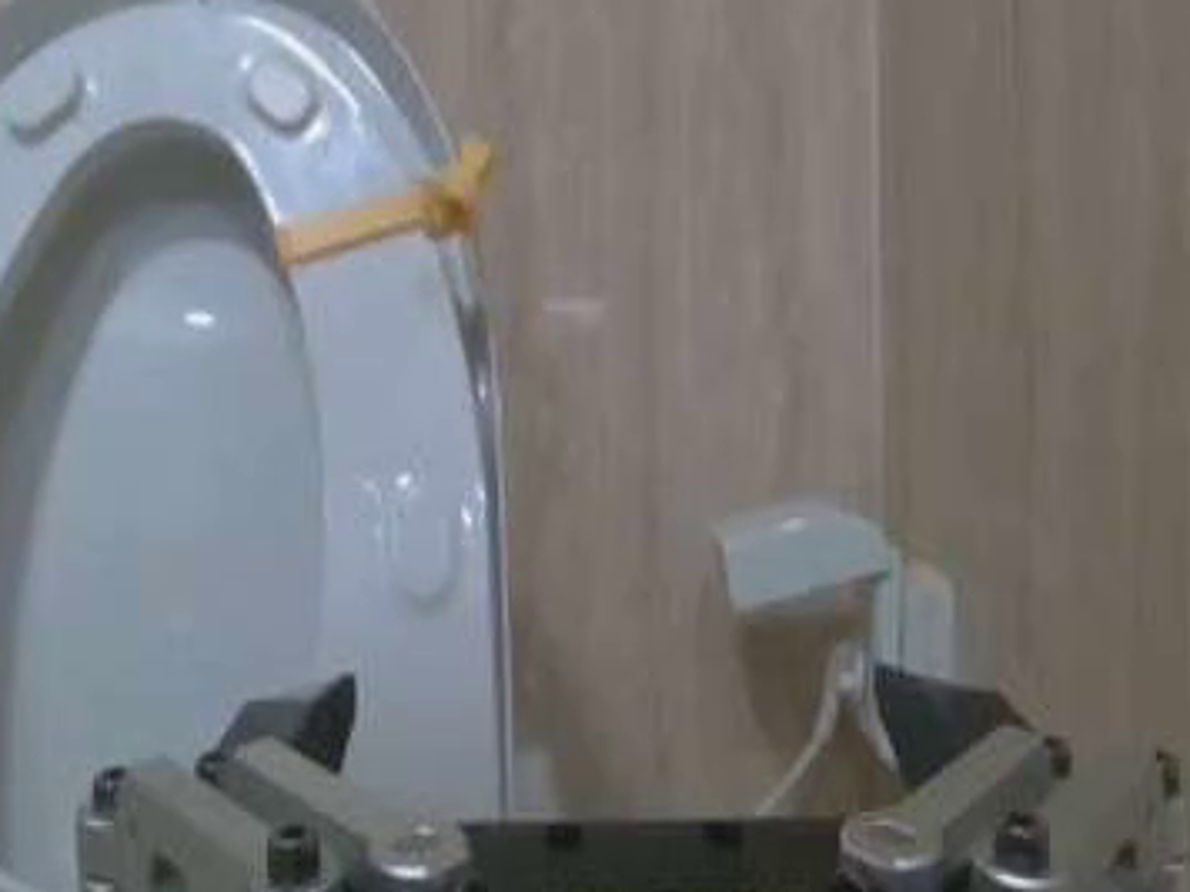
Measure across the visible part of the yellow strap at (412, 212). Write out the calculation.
Real size ≈ 10.7 cm
Edges: (299, 266), (489, 176)
Size in pixels = sqrt((489 - 299)^2 + (266 - 176)^2) = 210 px
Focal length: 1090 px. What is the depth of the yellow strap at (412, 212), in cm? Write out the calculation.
Distance from the camera = focal length * real size / size in pixels = 1090 * 10.7 / 210 = 55.5 cm
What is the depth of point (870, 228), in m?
0.87
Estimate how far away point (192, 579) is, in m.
0.59
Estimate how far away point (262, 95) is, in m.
0.60
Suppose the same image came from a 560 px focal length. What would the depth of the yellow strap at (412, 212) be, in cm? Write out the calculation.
Distance from the camera = focal length * real size / size in pixels = 560 * 10.7 / 210 = 28.5 cm
